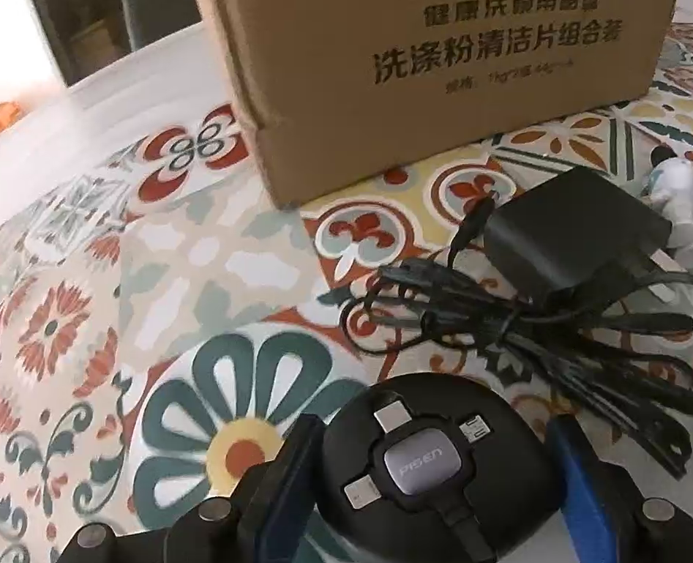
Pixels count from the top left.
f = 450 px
**What's the camera's distance to point (175, 310)?
[A] 89 mm [B] 175 mm**
B

**checking depth order, point (645, 347) or point (519, 511) nearer the camera?
[A] point (645, 347) [B] point (519, 511)**
B

**Find which of point (424, 274) and point (214, 248) lies farther from the camera.
[A] point (214, 248) [B] point (424, 274)**
A

**What's the straight distance from point (472, 57) over to point (175, 310)?
[A] 159 mm [B] 520 mm [C] 287 mm**
A

**What's the distance from my viewpoint to point (472, 57)?
[A] 100 mm [B] 166 mm [C] 273 mm**
B

**If you measured straight from point (519, 511) to point (341, 491) with a ruler, what would you get?
[A] 26 mm [B] 40 mm [C] 10 mm [D] 16 mm**
B

**need distance point (214, 248) to point (424, 274)
[A] 105 mm [B] 230 mm [C] 48 mm [D] 504 mm**
A

**Work out how far point (341, 491) is from the camera's viewpoint.
[A] 291 mm [B] 54 mm [C] 166 mm [D] 95 mm**
D

